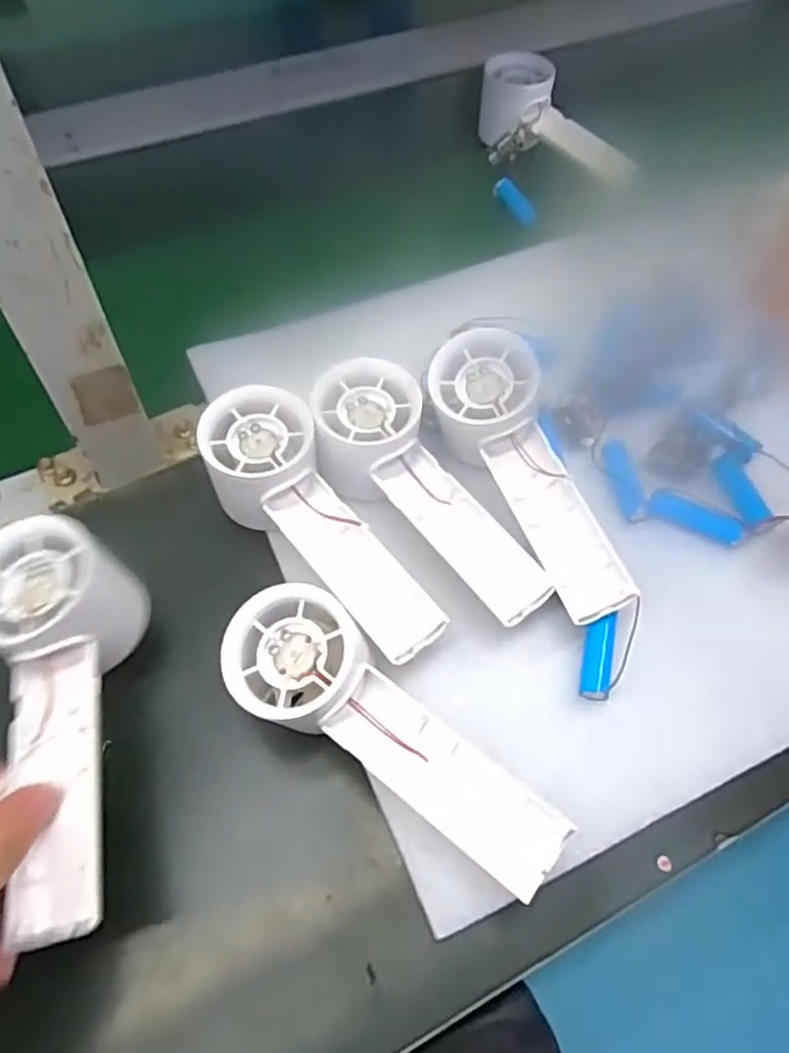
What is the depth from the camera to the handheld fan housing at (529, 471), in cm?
35.8
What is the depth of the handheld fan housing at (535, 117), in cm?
58.4
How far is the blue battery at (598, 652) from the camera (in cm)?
33.7
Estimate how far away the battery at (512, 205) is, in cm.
55.9
